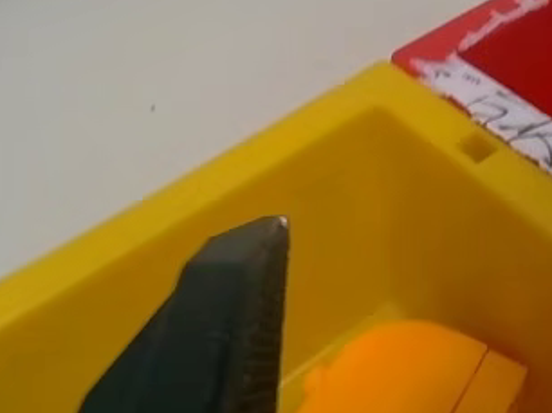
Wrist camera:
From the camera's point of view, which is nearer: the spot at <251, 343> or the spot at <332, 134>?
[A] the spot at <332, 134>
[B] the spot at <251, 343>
B
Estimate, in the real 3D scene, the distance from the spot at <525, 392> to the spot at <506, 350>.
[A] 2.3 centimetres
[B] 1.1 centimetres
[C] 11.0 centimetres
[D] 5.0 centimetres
B
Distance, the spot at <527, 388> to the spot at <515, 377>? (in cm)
0.6 centimetres
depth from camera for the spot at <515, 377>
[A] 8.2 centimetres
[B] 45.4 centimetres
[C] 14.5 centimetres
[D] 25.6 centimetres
C
